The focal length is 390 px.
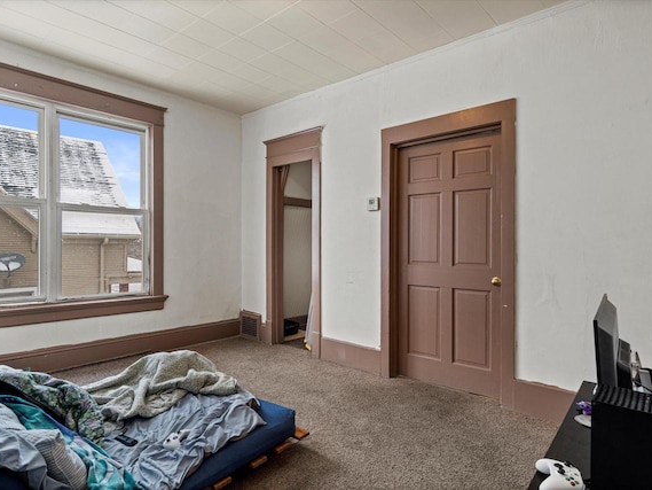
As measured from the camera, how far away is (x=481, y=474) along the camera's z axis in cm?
206

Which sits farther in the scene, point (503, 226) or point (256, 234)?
point (256, 234)

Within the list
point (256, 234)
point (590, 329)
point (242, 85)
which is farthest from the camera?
point (256, 234)

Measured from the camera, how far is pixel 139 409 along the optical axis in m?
2.17

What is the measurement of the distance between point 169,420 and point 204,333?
2699mm

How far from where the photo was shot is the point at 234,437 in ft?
6.66

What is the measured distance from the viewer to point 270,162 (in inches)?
189

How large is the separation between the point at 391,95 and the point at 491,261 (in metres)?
1.76

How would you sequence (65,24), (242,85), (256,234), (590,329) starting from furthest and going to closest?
(256,234), (242,85), (65,24), (590,329)

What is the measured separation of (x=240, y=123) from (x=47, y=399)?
402 cm

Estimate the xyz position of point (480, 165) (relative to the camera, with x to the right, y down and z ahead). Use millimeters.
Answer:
(1249, -639, 3134)

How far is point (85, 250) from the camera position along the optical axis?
3.96 meters

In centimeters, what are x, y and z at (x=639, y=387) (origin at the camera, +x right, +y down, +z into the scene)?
(119, 54, 145)

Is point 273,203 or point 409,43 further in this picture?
point 273,203

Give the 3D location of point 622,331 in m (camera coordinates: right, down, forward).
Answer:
(1.86, 0.54, 2.41)

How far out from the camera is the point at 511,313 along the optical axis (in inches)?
114

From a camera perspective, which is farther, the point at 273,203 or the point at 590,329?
the point at 273,203

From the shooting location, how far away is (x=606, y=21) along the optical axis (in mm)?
2485

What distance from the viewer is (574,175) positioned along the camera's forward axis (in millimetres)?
2616

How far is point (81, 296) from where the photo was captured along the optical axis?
3.93 metres

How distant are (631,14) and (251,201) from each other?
13.2 ft

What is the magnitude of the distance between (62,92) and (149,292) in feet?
6.93

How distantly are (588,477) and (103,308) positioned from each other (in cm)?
416
